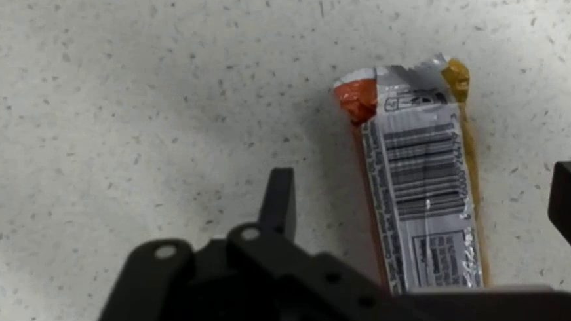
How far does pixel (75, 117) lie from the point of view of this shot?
211mm
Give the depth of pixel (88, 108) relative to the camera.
209mm
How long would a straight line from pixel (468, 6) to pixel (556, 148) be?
63mm
